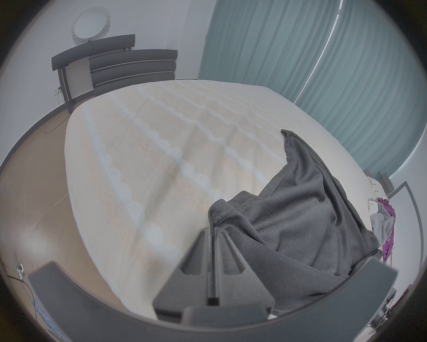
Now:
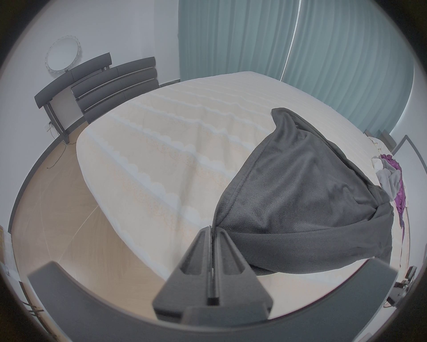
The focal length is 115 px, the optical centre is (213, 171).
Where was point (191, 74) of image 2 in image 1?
[208, 77]
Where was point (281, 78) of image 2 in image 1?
[295, 101]
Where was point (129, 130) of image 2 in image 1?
[120, 115]
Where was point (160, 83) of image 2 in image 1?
[176, 78]
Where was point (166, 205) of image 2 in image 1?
[128, 215]
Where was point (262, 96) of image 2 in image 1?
[273, 114]
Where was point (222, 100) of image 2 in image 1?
[230, 107]
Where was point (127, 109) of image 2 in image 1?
[128, 93]
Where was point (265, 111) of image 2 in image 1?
[272, 130]
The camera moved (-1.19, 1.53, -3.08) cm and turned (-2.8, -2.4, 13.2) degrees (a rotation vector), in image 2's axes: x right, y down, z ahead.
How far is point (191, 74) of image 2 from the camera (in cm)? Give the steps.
Match in image 1: (208, 77)
Lens distortion: too large to triangulate
Depth ≈ 158.5 cm
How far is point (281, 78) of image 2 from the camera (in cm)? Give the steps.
Match in image 1: (295, 101)
Lens distortion: too large to triangulate
Depth ≈ 102.3 cm
